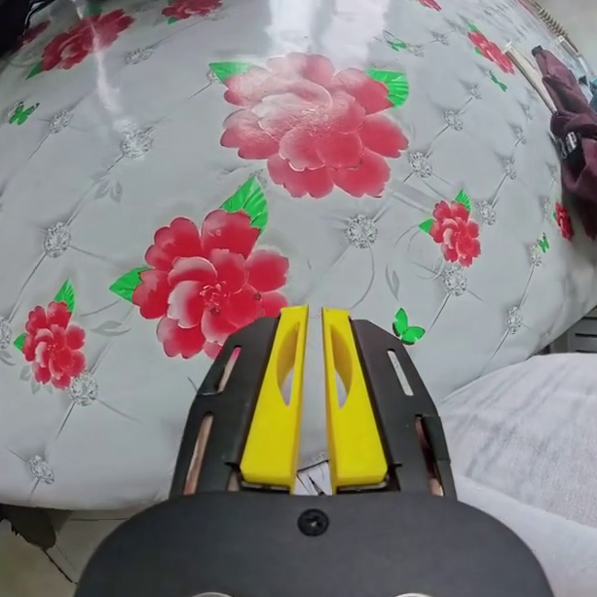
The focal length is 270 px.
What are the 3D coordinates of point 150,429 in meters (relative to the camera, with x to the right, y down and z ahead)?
(-0.119, 0.102, 0.185)

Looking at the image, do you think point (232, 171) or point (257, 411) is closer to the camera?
point (257, 411)

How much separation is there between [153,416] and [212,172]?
7.91 inches

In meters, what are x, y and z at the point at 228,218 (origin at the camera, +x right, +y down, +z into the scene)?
(-0.056, -0.064, 0.212)

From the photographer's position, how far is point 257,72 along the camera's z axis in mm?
222

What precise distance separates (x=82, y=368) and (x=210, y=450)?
0.632 ft

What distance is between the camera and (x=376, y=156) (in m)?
0.239

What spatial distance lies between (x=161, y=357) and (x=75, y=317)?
3.31 inches

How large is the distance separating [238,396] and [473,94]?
47.4cm

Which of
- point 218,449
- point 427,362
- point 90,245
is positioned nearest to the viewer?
point 218,449

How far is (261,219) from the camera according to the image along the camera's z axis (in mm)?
216

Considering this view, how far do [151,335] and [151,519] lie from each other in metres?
0.173

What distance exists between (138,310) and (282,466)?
18.3 cm

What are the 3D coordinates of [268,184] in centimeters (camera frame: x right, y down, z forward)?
(-2.6, -9.5, 21.8)

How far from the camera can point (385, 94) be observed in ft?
0.812

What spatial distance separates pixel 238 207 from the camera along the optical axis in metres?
0.213

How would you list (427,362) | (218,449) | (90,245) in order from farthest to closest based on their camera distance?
1. (427,362)
2. (90,245)
3. (218,449)

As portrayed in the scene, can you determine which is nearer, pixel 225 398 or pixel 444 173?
pixel 225 398

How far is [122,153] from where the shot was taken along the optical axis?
19.6 centimetres

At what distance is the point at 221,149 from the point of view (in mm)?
213

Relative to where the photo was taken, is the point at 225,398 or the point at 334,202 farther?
the point at 334,202

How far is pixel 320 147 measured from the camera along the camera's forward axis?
229mm

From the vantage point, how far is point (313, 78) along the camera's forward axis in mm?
233
